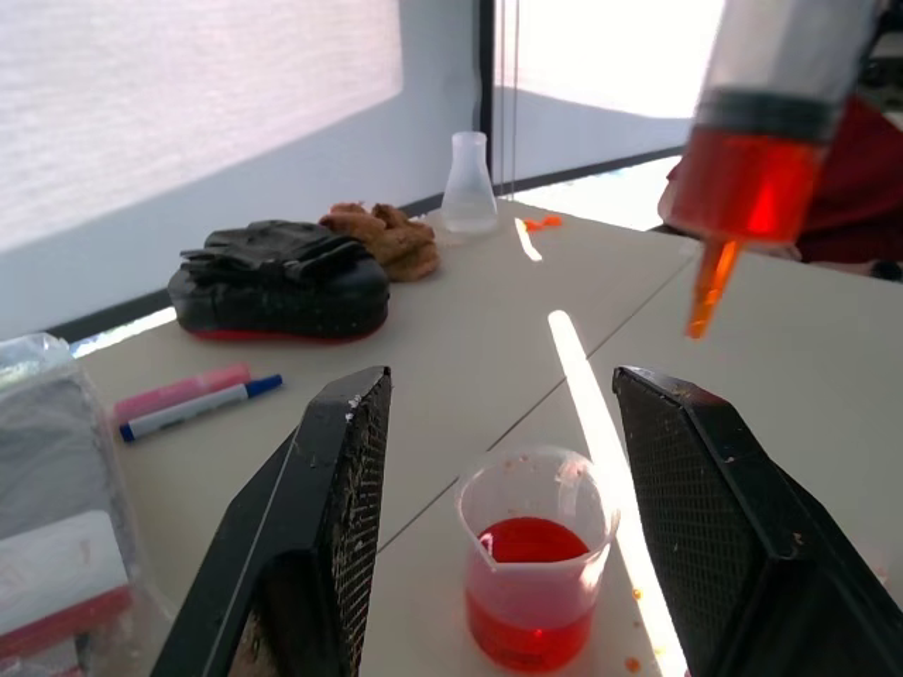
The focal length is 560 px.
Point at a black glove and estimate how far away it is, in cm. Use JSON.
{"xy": [275, 275], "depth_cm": 51.1}
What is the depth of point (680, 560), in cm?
7.7
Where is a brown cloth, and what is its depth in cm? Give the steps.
Location: (383, 233)
Edges: (350, 203), (433, 273)
Span in the image = sqrt((433 - 350)^2 + (273 - 203)^2) = 109 px
Actual span ≈ 13.4 cm
Depth = focal length * actual span / span in the image = 560 * 13.4 / 109 = 68.8 cm
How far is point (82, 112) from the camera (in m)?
0.662
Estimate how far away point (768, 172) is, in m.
0.154
